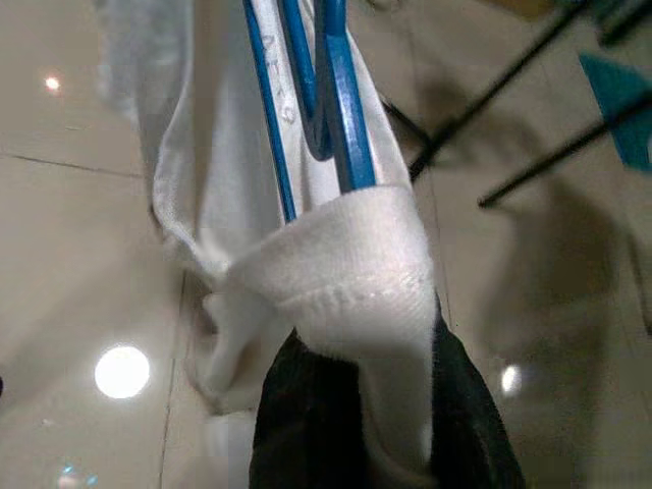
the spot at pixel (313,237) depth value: 6.2 cm
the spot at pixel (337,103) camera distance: 7.4 cm
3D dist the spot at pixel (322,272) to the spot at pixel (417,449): 3.0 cm
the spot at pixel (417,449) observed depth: 6.2 cm
